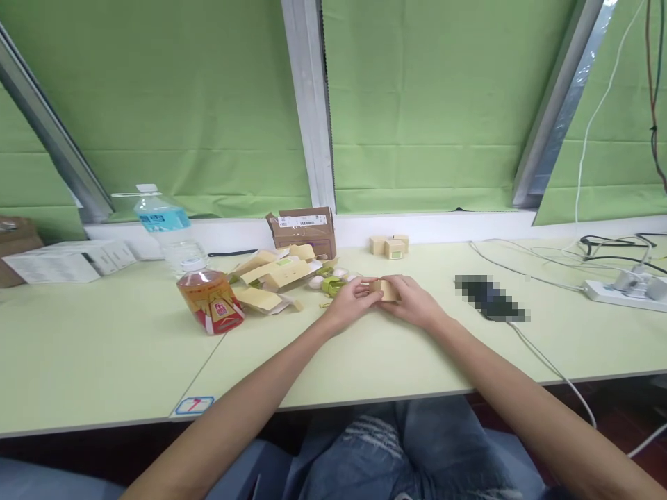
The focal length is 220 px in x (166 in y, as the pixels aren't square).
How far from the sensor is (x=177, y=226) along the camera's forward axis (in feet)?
1.947

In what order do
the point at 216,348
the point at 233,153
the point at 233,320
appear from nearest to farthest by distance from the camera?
1. the point at 216,348
2. the point at 233,320
3. the point at 233,153

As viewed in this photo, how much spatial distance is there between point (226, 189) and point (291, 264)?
0.539 metres

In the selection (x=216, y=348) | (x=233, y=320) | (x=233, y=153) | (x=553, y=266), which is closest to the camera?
(x=216, y=348)

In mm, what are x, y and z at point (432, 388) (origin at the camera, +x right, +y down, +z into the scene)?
(137, 256, 296)

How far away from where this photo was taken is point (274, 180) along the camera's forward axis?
803 millimetres

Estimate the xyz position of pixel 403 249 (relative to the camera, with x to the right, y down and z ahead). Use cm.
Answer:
(22.7, -0.4, 69.1)

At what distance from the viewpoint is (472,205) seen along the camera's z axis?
0.847 m

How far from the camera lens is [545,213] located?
2.408 ft

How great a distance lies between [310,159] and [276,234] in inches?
13.68

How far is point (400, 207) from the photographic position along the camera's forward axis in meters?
0.863

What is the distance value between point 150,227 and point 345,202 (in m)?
0.574

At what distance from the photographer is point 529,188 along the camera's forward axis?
2.536ft

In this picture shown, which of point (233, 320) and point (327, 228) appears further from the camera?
point (327, 228)

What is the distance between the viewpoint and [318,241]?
0.653m

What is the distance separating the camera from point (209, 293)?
39.9 cm

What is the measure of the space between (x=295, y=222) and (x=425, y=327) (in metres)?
0.464

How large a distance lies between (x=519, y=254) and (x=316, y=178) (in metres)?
0.762

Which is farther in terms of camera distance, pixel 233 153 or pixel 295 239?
pixel 233 153

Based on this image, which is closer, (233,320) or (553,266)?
(233,320)

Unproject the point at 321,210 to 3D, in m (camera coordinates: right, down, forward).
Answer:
(-0.036, -0.165, 0.711)

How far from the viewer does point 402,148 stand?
753 millimetres

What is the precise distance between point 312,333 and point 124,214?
97.2 cm
